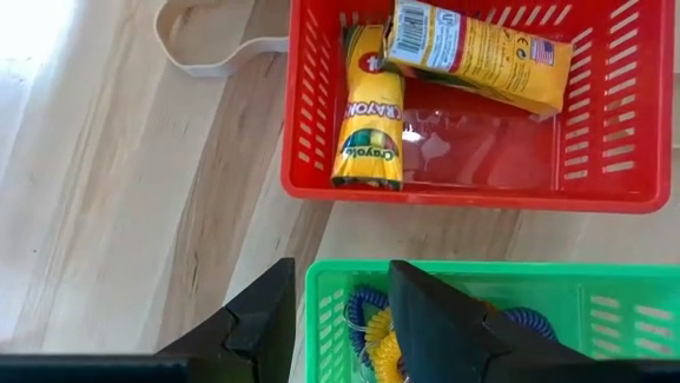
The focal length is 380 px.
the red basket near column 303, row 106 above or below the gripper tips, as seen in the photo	above
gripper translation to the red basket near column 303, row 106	left 1.1 cm, up 4.2 cm, forward 9.2 cm
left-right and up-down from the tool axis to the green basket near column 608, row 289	right 13.2 cm, down 3.8 cm
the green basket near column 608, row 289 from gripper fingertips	14.9 cm
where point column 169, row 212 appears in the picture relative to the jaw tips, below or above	above
